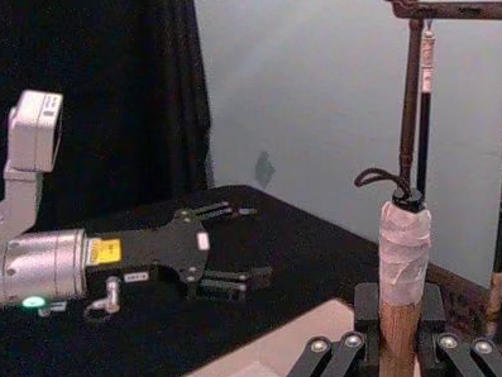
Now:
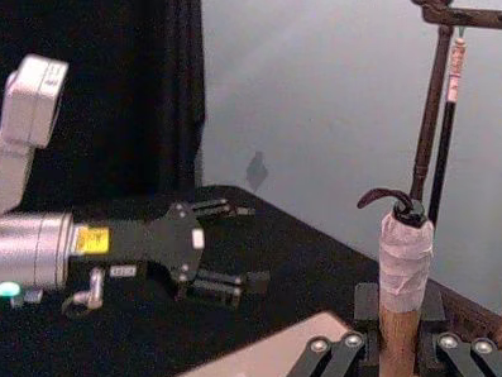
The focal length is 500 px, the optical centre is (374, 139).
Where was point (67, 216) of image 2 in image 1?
[80, 232]
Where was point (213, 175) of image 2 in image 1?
[222, 176]
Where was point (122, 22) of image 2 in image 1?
[120, 36]
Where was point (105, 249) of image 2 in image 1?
[118, 259]
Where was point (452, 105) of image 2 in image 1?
[427, 95]
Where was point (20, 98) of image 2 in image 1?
[23, 129]
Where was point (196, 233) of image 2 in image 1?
[201, 236]
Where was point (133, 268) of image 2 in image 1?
[145, 274]
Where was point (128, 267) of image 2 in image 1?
[140, 273]
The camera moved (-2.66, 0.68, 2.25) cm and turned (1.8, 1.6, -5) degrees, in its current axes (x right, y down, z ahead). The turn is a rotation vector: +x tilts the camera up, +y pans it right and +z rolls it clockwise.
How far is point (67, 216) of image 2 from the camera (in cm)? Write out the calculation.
Match in image 1: (80, 232)
Lens distortion: small
Corrected for the turn = (80, 232) rotated by (-1.8, -1.6, 5) degrees = (51, 223)
Shift in x = 51 − 67 = -16 px
Pixels from centre = 51 − 374 = -323 px
Depth = (focal length × move right − pixels from centre × move ahead) ÷ shift = (500 × (-2.66) − (-323) × 2.25) ÷ (-16) = (-1330 − (-726.75)) ÷ (-16) = -603.25 ÷ (-16) = 37.7 cm
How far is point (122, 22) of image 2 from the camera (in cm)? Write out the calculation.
Match in image 1: (120, 36)
Lens distortion: small
Corrected for the turn = (120, 36) rotated by (-1.8, -1.6, 5) degrees = (113, 28)
Shift in x = 113 − 122 = -9 px, too small to triangulate
Depth ≈ 92.0 cm
